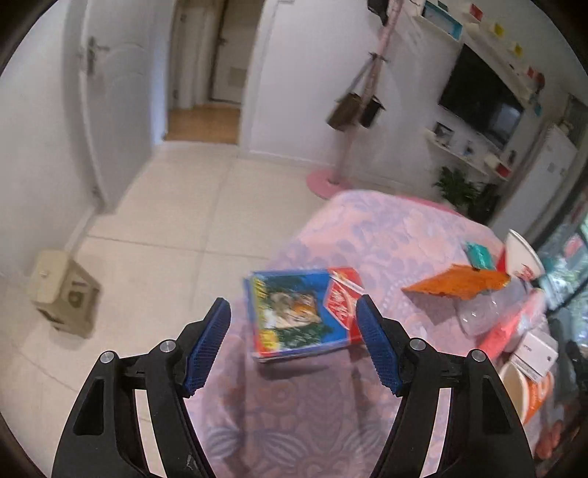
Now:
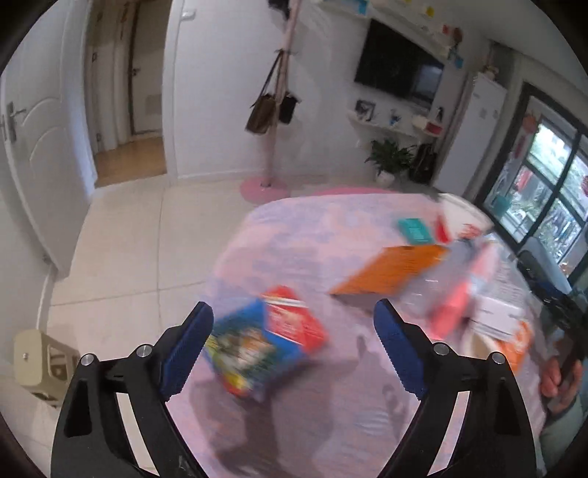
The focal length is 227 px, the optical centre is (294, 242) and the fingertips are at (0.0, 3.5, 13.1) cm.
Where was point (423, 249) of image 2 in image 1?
[488, 273]
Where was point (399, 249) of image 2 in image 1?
[466, 268]
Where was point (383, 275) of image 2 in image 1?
[450, 287]
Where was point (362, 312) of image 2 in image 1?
[424, 315]
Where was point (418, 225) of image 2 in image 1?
[484, 252]
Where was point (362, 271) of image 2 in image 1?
[432, 278]
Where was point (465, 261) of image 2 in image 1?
[519, 298]
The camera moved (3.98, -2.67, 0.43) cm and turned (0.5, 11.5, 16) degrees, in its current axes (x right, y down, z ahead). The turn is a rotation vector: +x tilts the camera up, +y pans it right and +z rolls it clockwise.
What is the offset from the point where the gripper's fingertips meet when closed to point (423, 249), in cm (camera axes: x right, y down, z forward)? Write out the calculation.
Match in image 1: (488, 273)
Lens distortion: too large to triangulate
Estimated depth ≈ 22.1 cm
Right of the camera ≈ 14.2 cm
Down from the camera ≈ 0.7 cm
From the fingertips = (right, down, depth) − fingertips = (14.2, 0.7, 22.1) − (0.0, 3.5, 13.1) = (14.2, -2.8, 9.0) cm
Between the fingers? no
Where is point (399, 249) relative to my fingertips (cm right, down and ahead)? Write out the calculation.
Match in image 1: (466, 268)
Lens distortion: too large to triangulate
Estimated depth ≈ 24.4 cm
Right of the camera ≈ 12.2 cm
Down from the camera ≈ 0.8 cm
From the fingertips = (right, down, depth) − fingertips = (12.2, 0.8, 24.4) − (0.0, 3.5, 13.1) = (12.2, -2.7, 11.3) cm
Between the fingers? no
